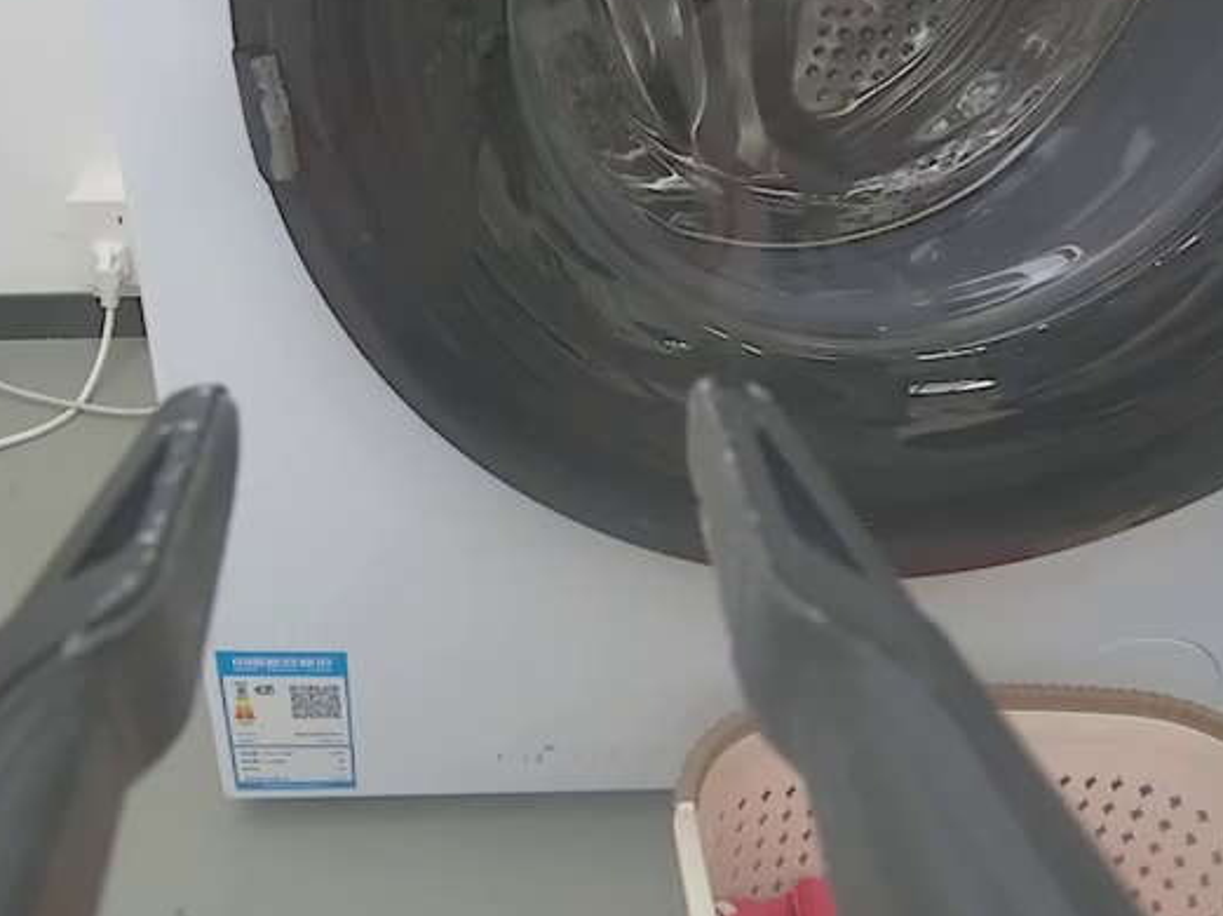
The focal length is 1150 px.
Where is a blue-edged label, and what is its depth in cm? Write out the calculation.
Pixel: (282, 691)
Edges: (224, 723), (351, 716)
Size in the image = sqrt((351 - 224)^2 + (723 - 716)^2) = 127 px
Physical size ≈ 7.0 cm
Depth = focal length * physical size / size in the image = 1150 * 7.0 / 127 = 63.4 cm
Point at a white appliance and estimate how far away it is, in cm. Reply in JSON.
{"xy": [491, 644], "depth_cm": 60.6}
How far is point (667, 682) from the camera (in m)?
0.626
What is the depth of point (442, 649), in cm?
60.8
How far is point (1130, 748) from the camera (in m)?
0.575
